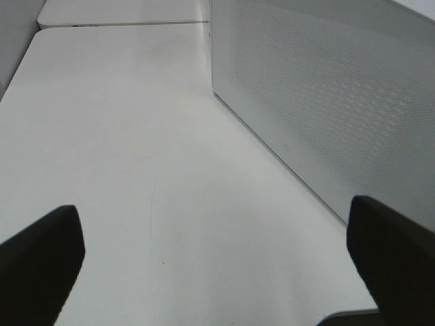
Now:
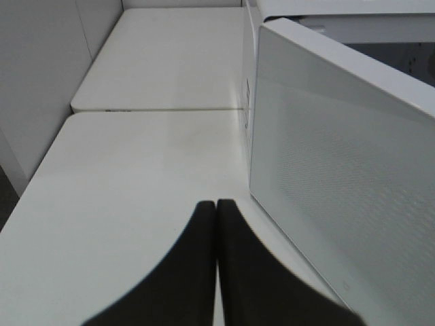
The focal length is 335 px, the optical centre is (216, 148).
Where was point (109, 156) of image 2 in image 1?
[80, 66]
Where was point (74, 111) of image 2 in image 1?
[41, 27]
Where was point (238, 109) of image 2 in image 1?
[204, 21]
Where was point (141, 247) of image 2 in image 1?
[117, 138]
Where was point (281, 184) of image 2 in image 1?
[237, 74]
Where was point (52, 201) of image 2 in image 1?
[31, 105]
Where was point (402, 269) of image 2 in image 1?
[325, 120]
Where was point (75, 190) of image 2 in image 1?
[52, 96]
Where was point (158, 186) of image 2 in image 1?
[130, 90]
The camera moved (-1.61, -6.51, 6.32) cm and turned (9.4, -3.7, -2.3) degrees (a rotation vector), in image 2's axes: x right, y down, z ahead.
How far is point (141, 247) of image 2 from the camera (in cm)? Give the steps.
Match in image 1: (117, 138)
Lens distortion: small
Corrected for the turn = (117, 138) rotated by (-9.4, 3.7, 2.3) degrees = (139, 189)
Parallax in y = 189 − 247 = -58 px
Pixels from centre = 189 − 148 = 41 px
Depth = (focal length × move down − pixels from centre × move ahead) / parallax = (335 × (-6.51) − 41 × 6.32) / (-58) = (-2180.85 − 259.12) / (-58) = -2439.97 / (-58) = 42.1 cm
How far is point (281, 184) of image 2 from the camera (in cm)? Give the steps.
Match in image 1: (237, 74)
Lens distortion: small
Corrected for the turn = (237, 74) rotated by (-9.4, 3.7, 2.3) degrees = (260, 131)
Parallax in y = 131 − 184 = -53 px
Pixels from centre = 131 − 148 = -17 px
Depth = (focal length × move down − pixels from centre × move ahead) / parallax = (335 × (-6.51) − (-17) × 6.32) / (-53) = (-2180.85 − (-107.44)) / (-53) = -2073.41 / (-53) = 39.1 cm
